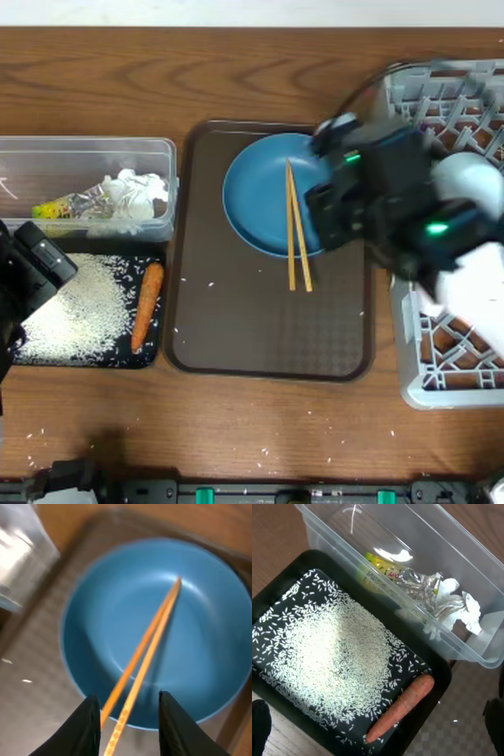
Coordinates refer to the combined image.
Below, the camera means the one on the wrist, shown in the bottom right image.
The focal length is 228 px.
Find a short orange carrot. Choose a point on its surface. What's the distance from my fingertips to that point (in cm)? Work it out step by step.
Where the fingertips would meet: pixel (373, 710), depth ≈ 9.5 cm
Short orange carrot: pixel (401, 709), depth ≈ 31.5 cm
Forward = object depth - fingertip depth = 31.5 - 9.5 = 22.0 cm
Right of the fingertips ≈ 3.6 cm
Down from the fingertips ≈ 7.6 cm
Total distance = √(forward² + right² + down²) = √(22.0² + 3.6² + 7.6²) = 23.6 cm
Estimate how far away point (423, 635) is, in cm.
33.4
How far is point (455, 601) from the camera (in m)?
0.34
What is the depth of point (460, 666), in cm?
37.2
